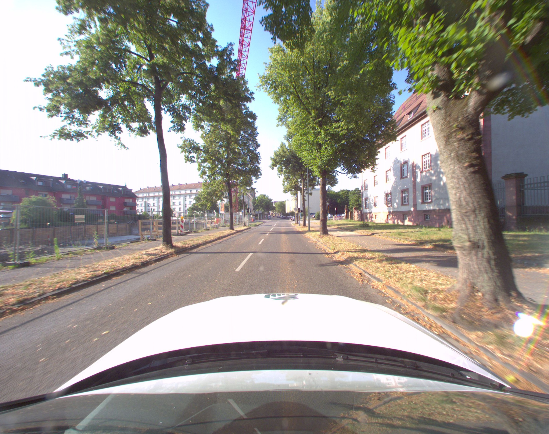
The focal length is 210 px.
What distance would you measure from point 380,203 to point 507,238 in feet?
78.0

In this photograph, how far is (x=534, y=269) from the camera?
198 inches

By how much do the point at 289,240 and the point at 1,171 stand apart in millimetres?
75184

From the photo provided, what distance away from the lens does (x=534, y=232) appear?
37.0 ft

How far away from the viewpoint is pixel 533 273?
15.5 feet

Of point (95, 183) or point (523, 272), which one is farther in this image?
point (95, 183)

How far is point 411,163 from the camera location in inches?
935

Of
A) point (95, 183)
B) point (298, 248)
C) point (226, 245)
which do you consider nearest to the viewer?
point (298, 248)

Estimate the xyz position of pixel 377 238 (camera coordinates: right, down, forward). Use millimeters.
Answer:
(6003, 1351, 12485)

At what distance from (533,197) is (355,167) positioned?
1295cm

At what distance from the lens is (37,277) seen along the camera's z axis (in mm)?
5366

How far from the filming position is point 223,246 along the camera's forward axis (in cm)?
1139

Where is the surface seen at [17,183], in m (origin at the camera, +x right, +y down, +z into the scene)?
(-60.57, -7.40, 47.71)

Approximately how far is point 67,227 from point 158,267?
51853 mm

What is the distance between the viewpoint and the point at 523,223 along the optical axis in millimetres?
12921

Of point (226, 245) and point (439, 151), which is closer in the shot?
point (439, 151)

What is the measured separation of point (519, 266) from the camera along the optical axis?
5333mm

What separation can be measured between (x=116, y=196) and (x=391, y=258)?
275 feet

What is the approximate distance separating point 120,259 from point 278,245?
6.87 meters

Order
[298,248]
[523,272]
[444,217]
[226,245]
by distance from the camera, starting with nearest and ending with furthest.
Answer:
[523,272]
[298,248]
[226,245]
[444,217]

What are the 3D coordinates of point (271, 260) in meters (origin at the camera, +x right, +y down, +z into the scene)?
(-0.23, 1.54, 7.14)

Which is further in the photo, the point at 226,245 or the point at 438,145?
the point at 226,245

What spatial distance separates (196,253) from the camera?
29.9 feet
